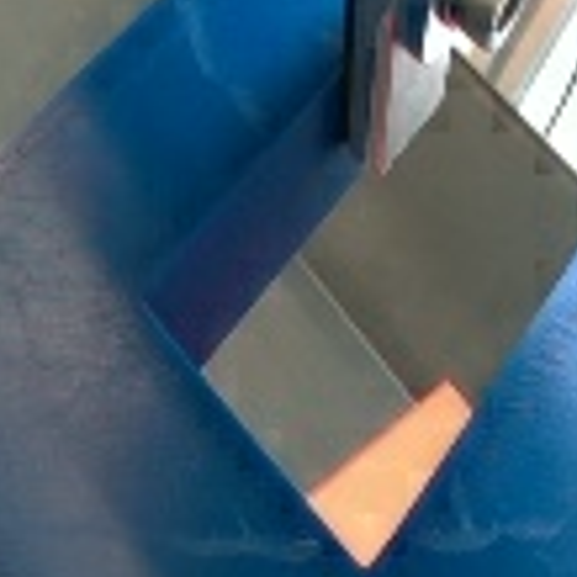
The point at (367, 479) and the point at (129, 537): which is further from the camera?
point at (367, 479)

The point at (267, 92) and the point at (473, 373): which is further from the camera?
point at (473, 373)

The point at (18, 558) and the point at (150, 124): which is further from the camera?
point at (150, 124)

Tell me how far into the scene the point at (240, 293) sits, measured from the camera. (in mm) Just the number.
194

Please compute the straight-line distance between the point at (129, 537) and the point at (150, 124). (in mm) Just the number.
68

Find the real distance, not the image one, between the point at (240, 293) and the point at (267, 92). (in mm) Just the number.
36

